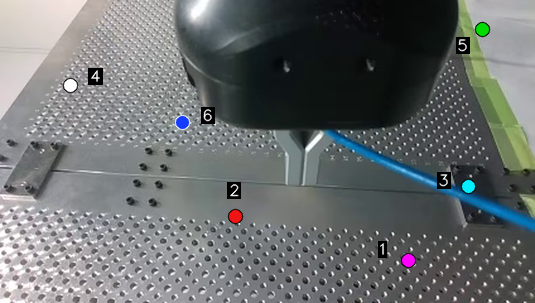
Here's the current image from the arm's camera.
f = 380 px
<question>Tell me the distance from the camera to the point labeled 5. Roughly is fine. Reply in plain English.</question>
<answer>Roughly 807 mm from the viewpoint.</answer>
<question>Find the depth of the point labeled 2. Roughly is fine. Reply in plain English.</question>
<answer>Approximately 509 mm.</answer>
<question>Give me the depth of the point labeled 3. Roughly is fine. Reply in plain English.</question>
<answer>The camera is 540 mm from the point labeled 3.</answer>
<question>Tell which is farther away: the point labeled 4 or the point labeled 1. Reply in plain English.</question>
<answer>The point labeled 4 lies farther out.</answer>
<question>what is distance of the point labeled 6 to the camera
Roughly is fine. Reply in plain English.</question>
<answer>Close to 620 mm.</answer>
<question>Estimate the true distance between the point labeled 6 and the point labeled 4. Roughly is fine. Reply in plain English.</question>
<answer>It comes to 225 mm.</answer>
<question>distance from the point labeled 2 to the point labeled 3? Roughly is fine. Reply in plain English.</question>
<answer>approx 328 mm</answer>
